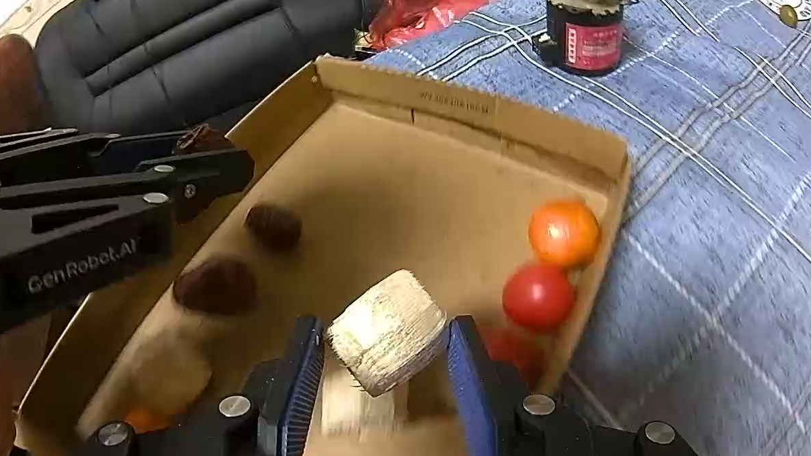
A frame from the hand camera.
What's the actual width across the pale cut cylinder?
3.1cm

